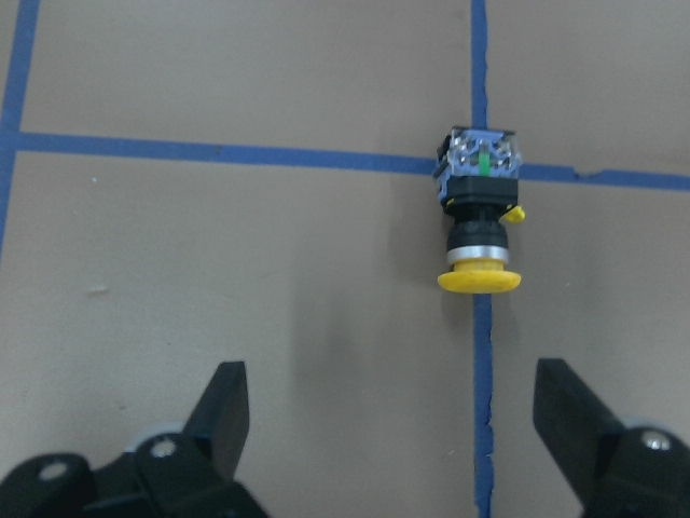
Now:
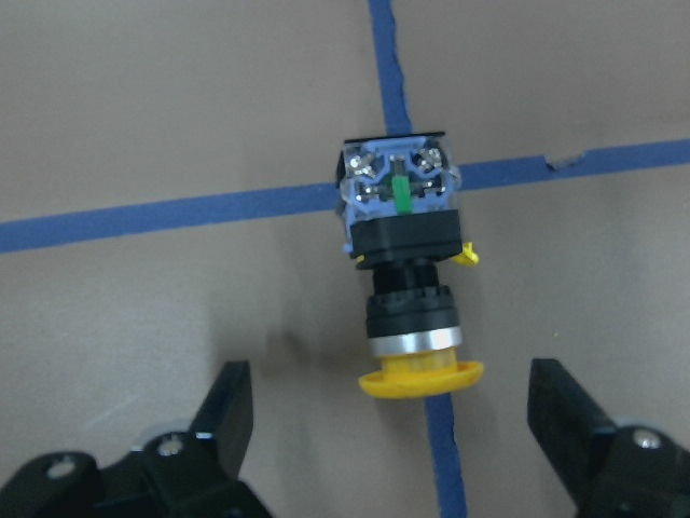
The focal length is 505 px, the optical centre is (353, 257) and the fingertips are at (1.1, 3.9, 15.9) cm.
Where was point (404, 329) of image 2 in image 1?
[475, 243]
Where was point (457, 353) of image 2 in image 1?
[505, 267]
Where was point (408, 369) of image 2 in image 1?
[474, 267]
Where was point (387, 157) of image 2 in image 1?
[478, 141]
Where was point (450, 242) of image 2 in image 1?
[510, 197]
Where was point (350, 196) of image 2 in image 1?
[452, 160]
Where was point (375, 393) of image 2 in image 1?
[448, 284]
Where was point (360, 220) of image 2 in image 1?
[456, 175]
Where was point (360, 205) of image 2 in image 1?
[458, 166]
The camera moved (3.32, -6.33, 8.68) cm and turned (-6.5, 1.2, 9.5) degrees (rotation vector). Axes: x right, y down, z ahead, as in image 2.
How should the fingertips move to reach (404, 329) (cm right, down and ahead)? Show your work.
In image 1: (475, 243)
Lens distortion: small
Corrected for the turn = (475, 243) rotated by (6.5, -1.2, -9.5) degrees = (457, 166)
Disparity in y = 166 - 329 = -163 px
Pixels from centre = 166 - 257 = -91 px
Depth = (focal length · move down - pixels from centre · move ahead) / disparity = (505 · (-6.33) - (-91) · 8.68) / (-163) = (-3196.65 - (-789.88)) / (-163) = -2406.77 / (-163) = 14.8 cm
Right of the camera = (x - centre x) · depth / focal length = (404 - 353) · 14.8 / 505 = 1.5 cm
Down from the camera = (y - centre y) · depth / focal length = (329 - 257) · 14.8 / 505 = 2.1 cm
Offset = (right, down, depth) - fingertips = (1.5, 2.1, 14.8) - (1.1, 3.9, 15.9) = (0.4, -1.8, -1.1) cm
Between the fingers? no
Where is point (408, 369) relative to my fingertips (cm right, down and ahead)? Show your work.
In image 1: (474, 267)
Lens distortion: small
Corrected for the turn = (474, 267) rotated by (6.5, -1.2, -9.5) degrees = (459, 191)
Disparity in y = 191 - 369 = -178 px
Pixels from centre = 191 - 257 = -66 px
Depth = (focal length · move down - pixels from centre · move ahead) / disparity = (505 · (-6.33) - (-66) · 8.68) / (-178) = (-3196.65 - (-572.88)) / (-178) = -2623.77 / (-178) = 14.7 cm
Right of the camera = (x - centre x) · depth / focal length = (408 - 353) · 14.7 / 505 = 1.6 cm
Down from the camera = (y - centre y) · depth / focal length = (369 - 257) · 14.7 / 505 = 3.3 cm
Offset = (right, down, depth) - fingertips = (1.6, 3.3, 14.7) - (1.1, 3.9, 15.9) = (0.5, -0.6, -1.2) cm
Between the fingers? yes
